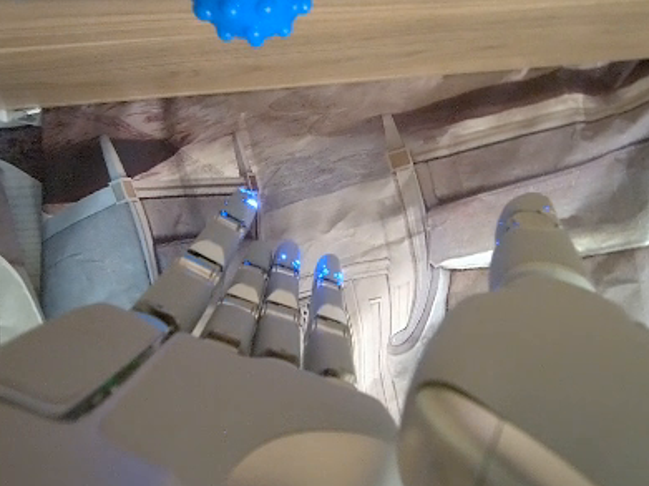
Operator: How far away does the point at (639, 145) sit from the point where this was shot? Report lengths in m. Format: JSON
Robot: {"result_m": 0.496}
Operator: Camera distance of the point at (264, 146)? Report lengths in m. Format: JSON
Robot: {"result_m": 0.466}
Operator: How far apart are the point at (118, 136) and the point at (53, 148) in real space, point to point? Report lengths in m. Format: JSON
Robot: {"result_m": 0.084}
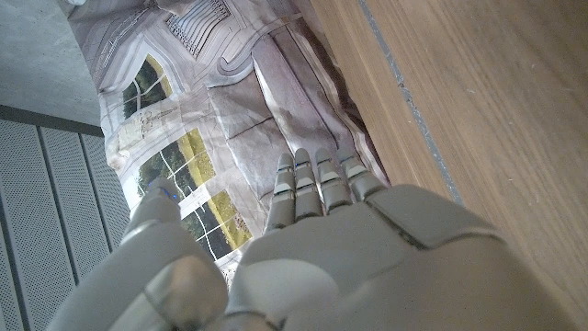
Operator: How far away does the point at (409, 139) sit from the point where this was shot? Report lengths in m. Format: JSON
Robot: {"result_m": 0.351}
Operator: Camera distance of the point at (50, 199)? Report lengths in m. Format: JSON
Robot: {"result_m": 1.065}
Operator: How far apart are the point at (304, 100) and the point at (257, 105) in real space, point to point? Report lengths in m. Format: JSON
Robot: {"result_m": 0.143}
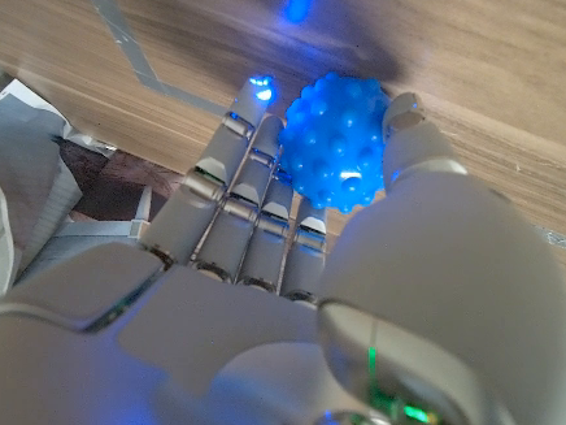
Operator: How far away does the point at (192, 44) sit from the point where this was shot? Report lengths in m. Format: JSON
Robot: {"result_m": 0.174}
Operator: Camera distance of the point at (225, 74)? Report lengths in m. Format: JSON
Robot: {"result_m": 0.188}
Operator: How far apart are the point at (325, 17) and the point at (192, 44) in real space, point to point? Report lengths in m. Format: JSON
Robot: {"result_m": 0.088}
